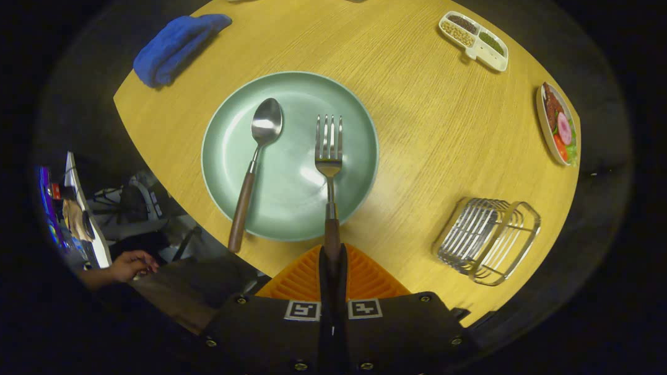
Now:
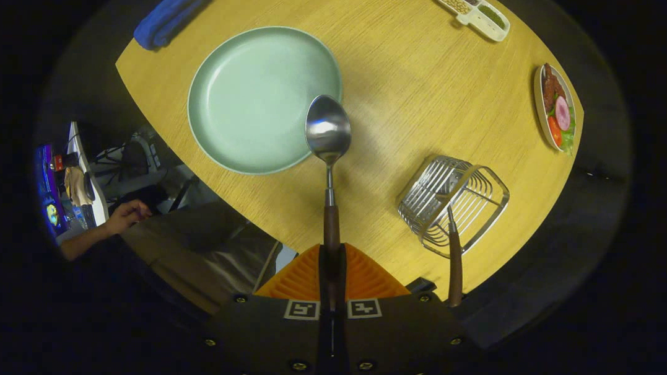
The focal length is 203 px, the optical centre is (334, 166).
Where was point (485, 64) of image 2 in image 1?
[495, 99]
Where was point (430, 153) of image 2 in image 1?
[461, 197]
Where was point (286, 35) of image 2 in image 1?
[306, 81]
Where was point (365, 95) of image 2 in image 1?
[397, 148]
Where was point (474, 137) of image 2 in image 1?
[496, 174]
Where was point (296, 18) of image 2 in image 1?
[313, 62]
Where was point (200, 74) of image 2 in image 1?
[213, 122]
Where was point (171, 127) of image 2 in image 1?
[179, 180]
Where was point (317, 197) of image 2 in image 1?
hidden
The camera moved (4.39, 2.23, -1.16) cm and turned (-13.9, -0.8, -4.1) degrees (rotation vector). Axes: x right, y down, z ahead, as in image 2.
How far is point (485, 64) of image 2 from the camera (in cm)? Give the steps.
Same point in image 1: (495, 99)
Lens distortion: too large to triangulate
Depth by eye ≈ 21.3 cm
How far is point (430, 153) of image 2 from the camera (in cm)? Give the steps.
Same point in image 1: (461, 197)
Lens distortion: too large to triangulate
Depth by eye ≈ 24.7 cm
